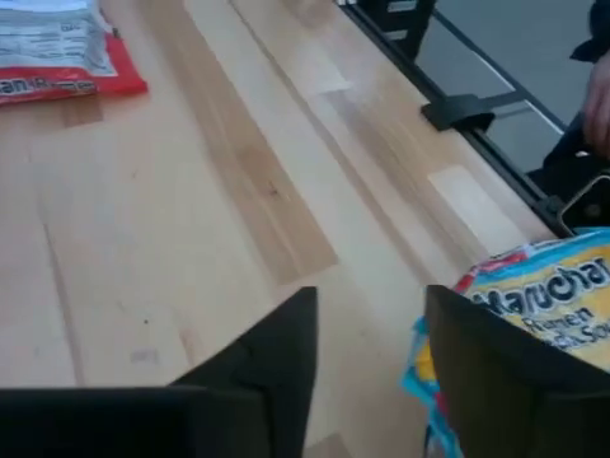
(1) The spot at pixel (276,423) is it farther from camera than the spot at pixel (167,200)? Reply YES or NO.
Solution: NO
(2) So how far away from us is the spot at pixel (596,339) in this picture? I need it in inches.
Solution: The camera is 6.4 in from the spot at pixel (596,339).
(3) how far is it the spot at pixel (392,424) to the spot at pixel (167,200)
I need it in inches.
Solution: Around 6.6 in.
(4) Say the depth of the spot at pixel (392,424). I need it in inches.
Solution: It's roughly 7.0 in from the lens.
